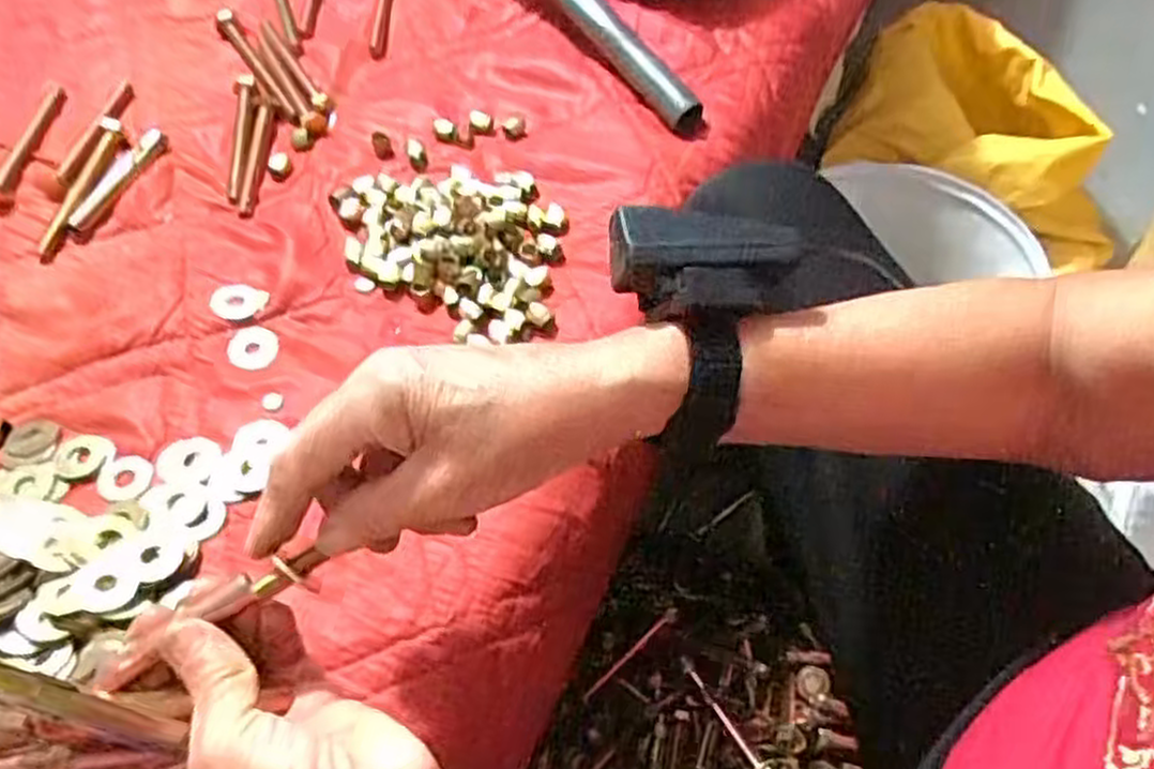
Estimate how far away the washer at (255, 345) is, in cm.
45.2
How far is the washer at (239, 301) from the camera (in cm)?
45.6
